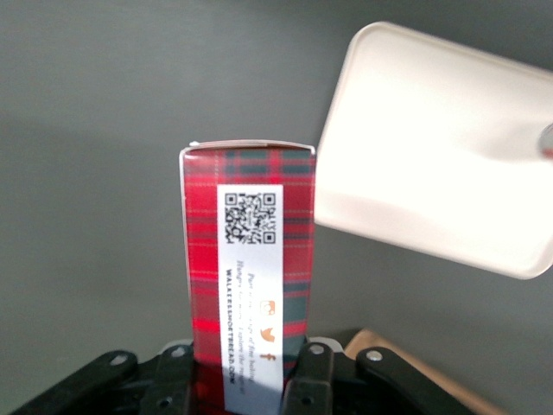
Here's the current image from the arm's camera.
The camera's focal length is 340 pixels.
distance the cream-white tray at (432, 147) to the box at (251, 269) = 16.5 in
measured depth of the cream-white tray at (432, 147) = 17.7 in
the box at (251, 269) depth value = 4.1 in
